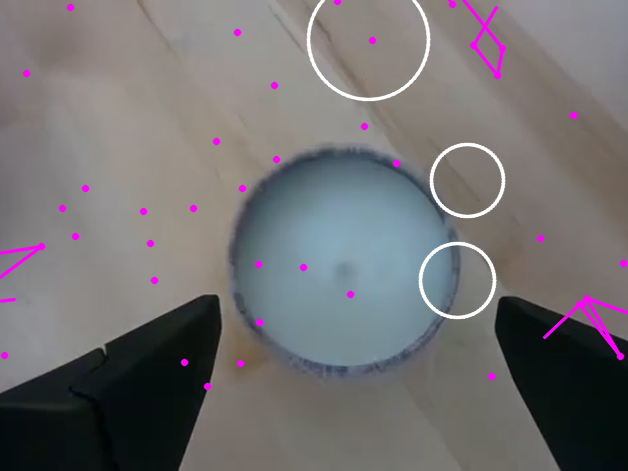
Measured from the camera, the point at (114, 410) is 2.4 inches away.
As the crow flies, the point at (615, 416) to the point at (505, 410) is 3.4 inches.
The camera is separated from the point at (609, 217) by 6.5 inches.
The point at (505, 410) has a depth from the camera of 5.8 inches.
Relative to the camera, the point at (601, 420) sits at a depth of 2.8 inches.
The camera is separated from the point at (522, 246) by 6.4 inches.
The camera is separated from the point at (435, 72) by 7.1 inches.
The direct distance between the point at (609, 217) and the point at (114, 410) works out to 7.2 inches.
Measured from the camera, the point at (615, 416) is 2.7 inches away.
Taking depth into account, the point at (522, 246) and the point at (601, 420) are 4.0 inches apart.
